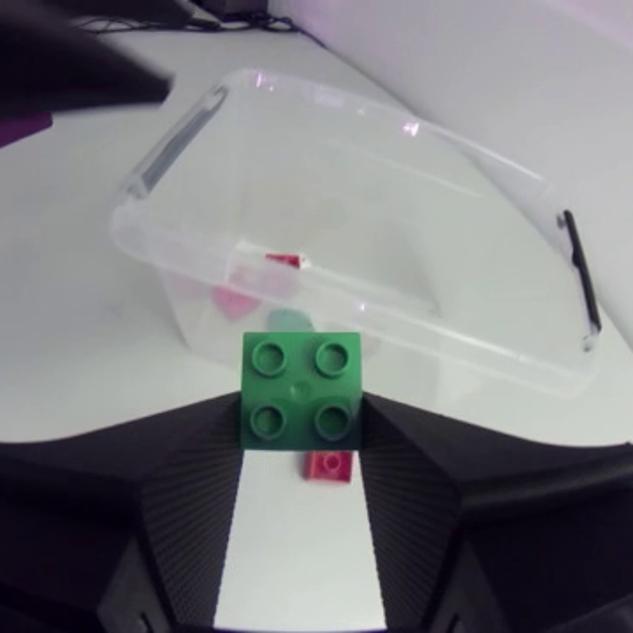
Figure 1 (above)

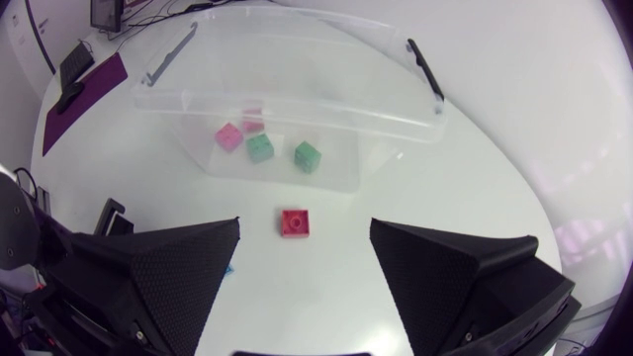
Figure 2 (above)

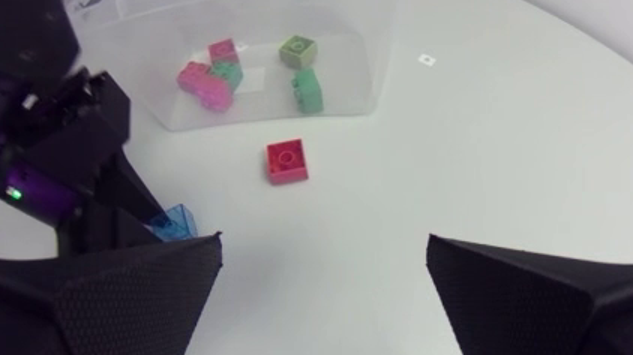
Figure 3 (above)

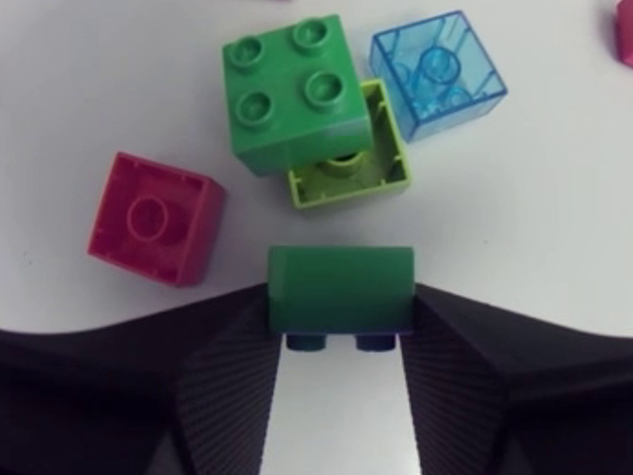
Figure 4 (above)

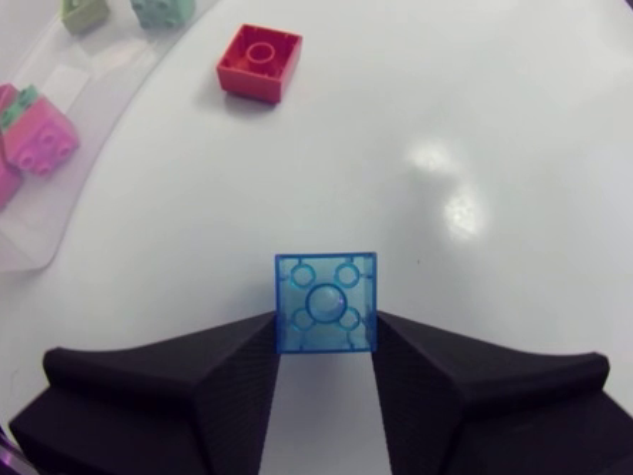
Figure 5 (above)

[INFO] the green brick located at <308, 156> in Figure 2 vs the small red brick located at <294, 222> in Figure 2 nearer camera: the green brick
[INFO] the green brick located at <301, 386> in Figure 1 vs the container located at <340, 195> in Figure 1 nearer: the green brick
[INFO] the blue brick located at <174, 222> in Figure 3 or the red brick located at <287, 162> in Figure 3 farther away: the red brick
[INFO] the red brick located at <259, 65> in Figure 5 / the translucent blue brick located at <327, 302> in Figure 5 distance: 11 cm
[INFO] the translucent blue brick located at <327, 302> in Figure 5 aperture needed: 3 cm
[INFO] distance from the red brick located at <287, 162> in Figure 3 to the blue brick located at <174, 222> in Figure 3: 11 cm
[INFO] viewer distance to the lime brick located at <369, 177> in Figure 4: 12 cm
